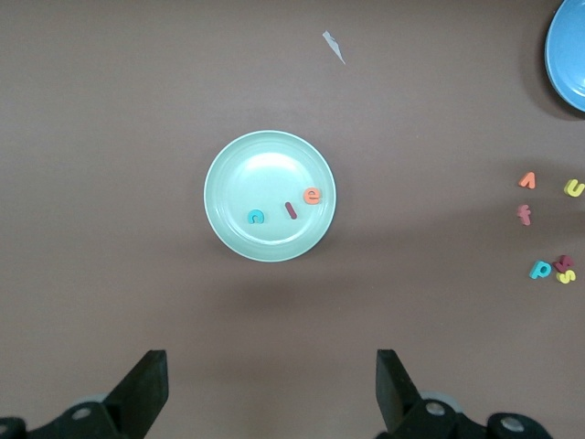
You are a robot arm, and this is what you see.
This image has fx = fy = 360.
quick q: the point at column 254, row 313 under 35 inches from the cam?
Options: No | Yes
Yes
Estimate the distance from the camera to the point at column 154, row 135.
Options: 21.3 inches | 53.5 inches | 33.7 inches
21.3 inches
What's the range from the camera to the point at column 489, row 373?
Options: 23.8 inches | 43.9 inches
23.8 inches
Looking at this photo, what's the depth of the point at column 186, row 56?
Options: 10.4 inches | 40.9 inches | 20.6 inches | 5.2 inches
20.6 inches
So how far away from us is the point at column 175, row 200 in this picture?
Options: 3.5 inches | 21.9 inches | 6.5 inches | 11.9 inches
21.9 inches
the depth at the point at column 120, row 347?
Options: 38.9 inches | 23.3 inches
23.3 inches
Give me the range from the camera to the point at column 17, row 49.
Options: 20.5 inches | 5.6 inches | 10.7 inches | 2.9 inches
20.5 inches
Work out how far the point at column 17, row 49 is from the point at column 154, row 135.
Options: 9.1 inches | 15.1 inches
9.1 inches
